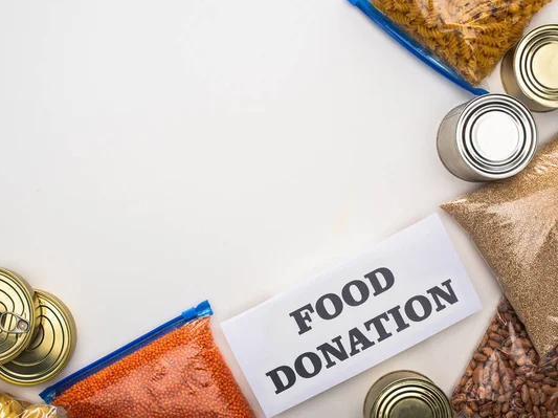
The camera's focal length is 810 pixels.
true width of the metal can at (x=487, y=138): 70 mm.
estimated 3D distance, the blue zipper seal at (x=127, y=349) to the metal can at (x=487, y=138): 359 mm.
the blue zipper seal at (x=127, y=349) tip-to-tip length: 171 mm.
